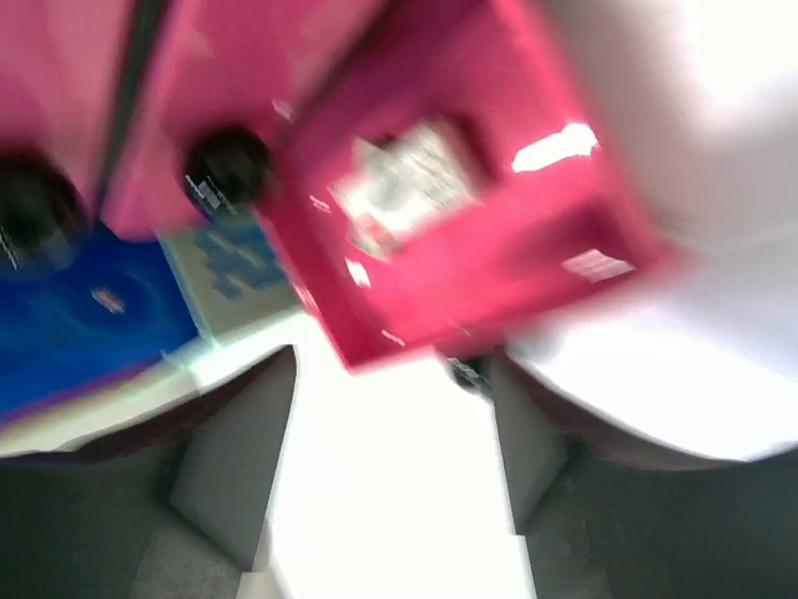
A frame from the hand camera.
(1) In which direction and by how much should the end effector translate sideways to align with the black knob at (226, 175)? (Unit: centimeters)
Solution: left by 5.1 cm
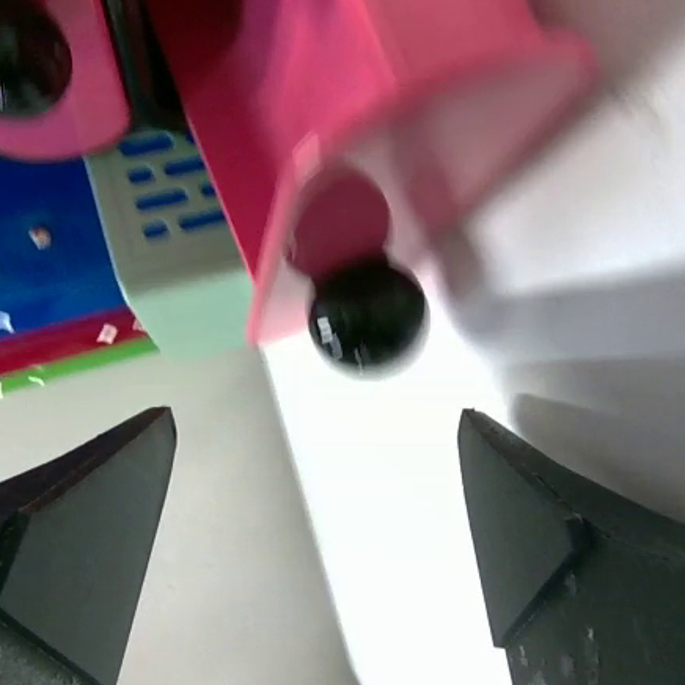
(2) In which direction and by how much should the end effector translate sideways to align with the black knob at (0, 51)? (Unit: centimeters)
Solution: left by 7.3 cm
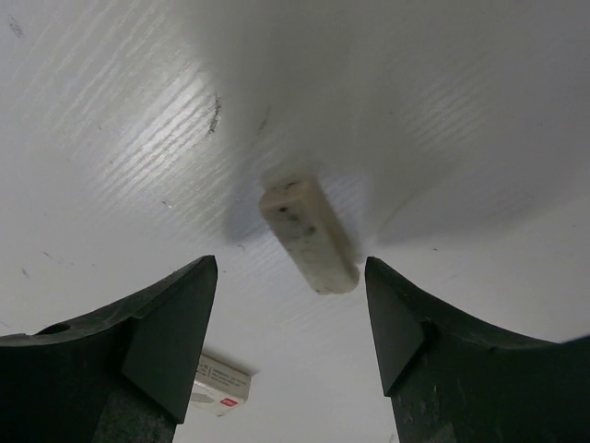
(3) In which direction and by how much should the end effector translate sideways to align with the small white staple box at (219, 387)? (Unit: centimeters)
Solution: left by 4.2 cm
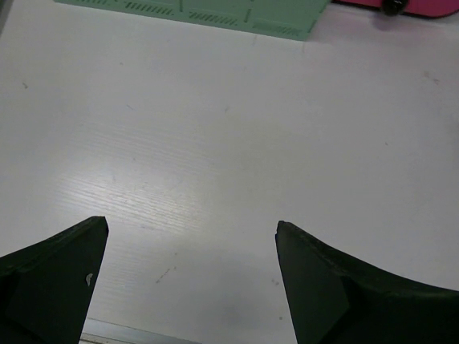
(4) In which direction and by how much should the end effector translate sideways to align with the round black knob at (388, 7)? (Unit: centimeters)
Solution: right by 23.3 cm
